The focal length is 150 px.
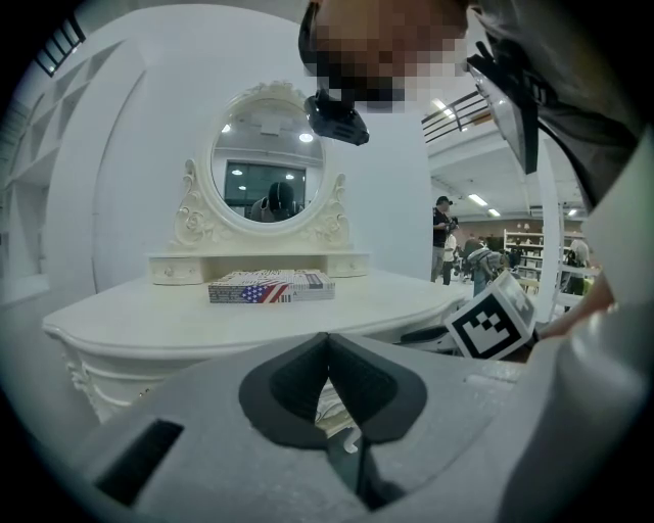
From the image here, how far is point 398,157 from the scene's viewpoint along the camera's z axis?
2.532ft

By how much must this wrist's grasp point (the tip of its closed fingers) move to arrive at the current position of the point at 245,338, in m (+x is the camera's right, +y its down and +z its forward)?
(-0.109, 0.046, 0.056)

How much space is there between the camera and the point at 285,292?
11.43 inches

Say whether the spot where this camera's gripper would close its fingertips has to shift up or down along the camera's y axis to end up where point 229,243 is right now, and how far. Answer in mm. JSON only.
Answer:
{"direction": "up", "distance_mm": 106}

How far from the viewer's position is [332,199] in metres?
0.605

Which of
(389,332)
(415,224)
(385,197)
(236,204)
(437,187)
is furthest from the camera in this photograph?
(437,187)

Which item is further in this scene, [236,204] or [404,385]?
[236,204]

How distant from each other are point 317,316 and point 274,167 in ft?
1.957

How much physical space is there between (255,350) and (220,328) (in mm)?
154

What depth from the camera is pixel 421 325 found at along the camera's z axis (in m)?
0.237

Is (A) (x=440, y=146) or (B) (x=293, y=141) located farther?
(A) (x=440, y=146)

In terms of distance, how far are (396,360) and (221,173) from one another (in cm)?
70.2

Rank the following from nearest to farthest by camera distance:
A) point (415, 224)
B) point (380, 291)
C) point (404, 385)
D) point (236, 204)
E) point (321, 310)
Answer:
point (404, 385) → point (321, 310) → point (380, 291) → point (236, 204) → point (415, 224)

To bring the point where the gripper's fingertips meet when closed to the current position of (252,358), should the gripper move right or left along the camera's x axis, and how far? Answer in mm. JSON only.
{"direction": "left", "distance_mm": 48}

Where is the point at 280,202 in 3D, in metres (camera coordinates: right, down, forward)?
(-0.185, -0.222, 0.575)

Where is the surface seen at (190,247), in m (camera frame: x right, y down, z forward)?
(-0.461, -0.037, 0.419)

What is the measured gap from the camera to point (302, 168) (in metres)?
0.597

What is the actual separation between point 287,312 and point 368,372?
0.207 meters

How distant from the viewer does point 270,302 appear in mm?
284

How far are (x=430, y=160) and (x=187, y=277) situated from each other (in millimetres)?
3987

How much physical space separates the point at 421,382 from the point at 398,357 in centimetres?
2.3

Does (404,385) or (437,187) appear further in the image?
(437,187)

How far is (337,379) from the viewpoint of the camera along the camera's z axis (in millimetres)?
89

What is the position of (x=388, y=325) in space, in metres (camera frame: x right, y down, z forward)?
(0.094, 0.103, 0.217)

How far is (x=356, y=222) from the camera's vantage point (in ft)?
2.218

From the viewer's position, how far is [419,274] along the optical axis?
906 millimetres

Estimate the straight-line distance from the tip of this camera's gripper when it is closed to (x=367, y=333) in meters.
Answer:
0.121
